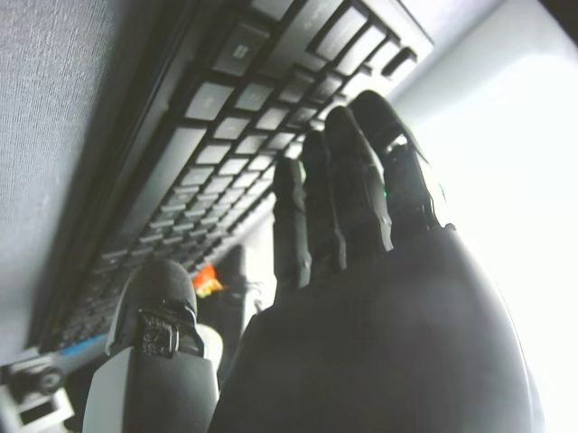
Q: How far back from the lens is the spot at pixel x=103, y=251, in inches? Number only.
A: 7.6
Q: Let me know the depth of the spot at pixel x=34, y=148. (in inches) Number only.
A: 4.6
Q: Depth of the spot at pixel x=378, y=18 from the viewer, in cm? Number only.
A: 13.4
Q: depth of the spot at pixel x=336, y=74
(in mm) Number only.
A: 154
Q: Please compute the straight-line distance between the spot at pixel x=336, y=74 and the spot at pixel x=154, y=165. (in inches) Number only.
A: 4.0
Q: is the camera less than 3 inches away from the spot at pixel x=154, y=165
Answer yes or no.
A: No
